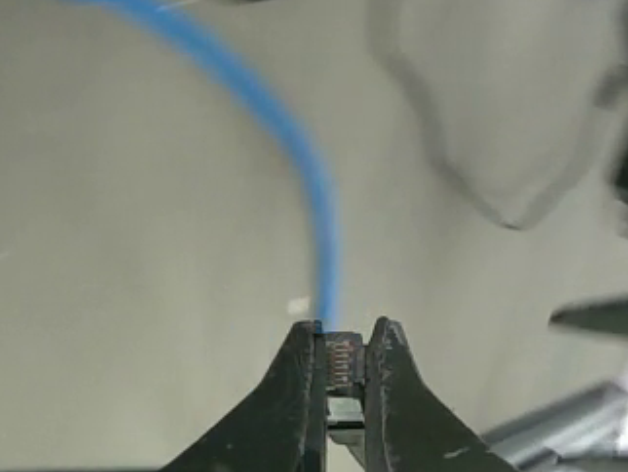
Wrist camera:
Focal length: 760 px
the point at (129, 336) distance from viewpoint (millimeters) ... 263
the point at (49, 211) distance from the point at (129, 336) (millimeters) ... 59
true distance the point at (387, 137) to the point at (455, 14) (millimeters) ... 64
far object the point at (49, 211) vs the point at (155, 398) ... point at (155, 398)
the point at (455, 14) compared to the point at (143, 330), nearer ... point at (143, 330)
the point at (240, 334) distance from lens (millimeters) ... 307
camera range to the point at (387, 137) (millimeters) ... 332
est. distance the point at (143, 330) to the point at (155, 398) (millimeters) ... 31
